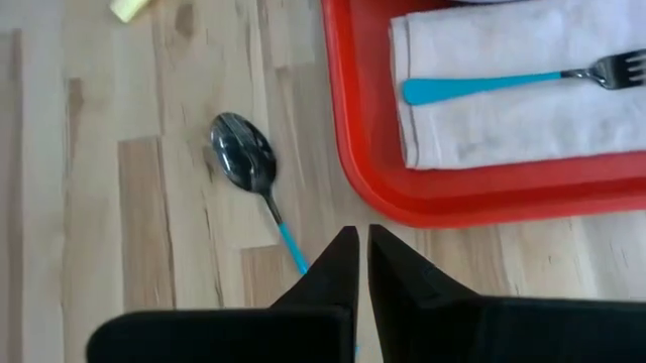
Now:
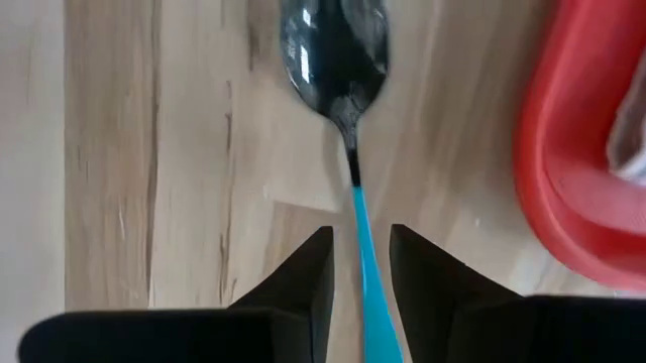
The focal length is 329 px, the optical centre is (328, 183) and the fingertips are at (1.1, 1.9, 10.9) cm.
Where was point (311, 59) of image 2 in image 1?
[229, 160]
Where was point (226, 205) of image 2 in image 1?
[214, 259]
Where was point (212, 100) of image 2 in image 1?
[195, 203]
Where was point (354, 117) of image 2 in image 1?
[268, 186]
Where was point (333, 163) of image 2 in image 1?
[266, 217]
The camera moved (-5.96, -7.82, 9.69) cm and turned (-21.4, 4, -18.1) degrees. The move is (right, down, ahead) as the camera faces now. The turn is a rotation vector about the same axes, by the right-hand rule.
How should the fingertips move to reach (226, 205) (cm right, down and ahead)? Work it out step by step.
Same point in image 1: (214, 259)
Lens distortion: small
Without the rotation = (214, 259) rotated by (21.4, -4, 18.1) degrees = (188, 92)
Disparity in y = 92 - 205 = -113 px
Pixels from centre = 92 - 183 = -91 px
Depth = (focal length * move down - pixels from centre * move ahead) / disparity = (329 * (-7.82) - (-91) * 9.69) / (-113) = (-2572.78 - (-881.79)) / (-113) = -1690.99 / (-113) = 15.0 cm
Right of the camera = (x - centre x) * depth / focal length = (226 - 328) * 15.0 / 329 = -4.7 cm
Down from the camera = (y - centre y) * depth / focal length = (205 - 183) * 15.0 / 329 = 1.0 cm
From the fingertips = (right, down, depth) - fingertips = (-4.7, 1.0, 15.0) - (1.1, 1.9, 10.9) = (-5.8, -0.9, 4.1) cm
Would closing now pinch that exact spot? no
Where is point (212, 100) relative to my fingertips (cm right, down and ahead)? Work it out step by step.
Same point in image 1: (195, 203)
Lens distortion: small
Without the rotation = (195, 203) rotated by (21.4, -4, 18.1) degrees = (177, 25)
Disparity in y = 25 - 100 = -75 px
Pixels from centre = 25 - 183 = -158 px
Depth = (focal length * move down - pixels from centre * move ahead) / disparity = (329 * (-7.82) - (-158) * 9.69) / (-75) = (-2572.78 - (-1531.02)) / (-75) = -1041.76 / (-75) = 13.9 cm
Right of the camera = (x - centre x) * depth / focal length = (212 - 328) * 13.9 / 329 = -4.9 cm
Down from the camera = (y - centre y) * depth / focal length = (100 - 183) * 13.9 / 329 = -3.5 cm
From the fingertips = (right, down, depth) - fingertips = (-4.9, -3.5, 13.9) - (1.1, 1.9, 10.9) = (-6.0, -5.4, 3.0) cm
Would closing now pinch that exact spot? no
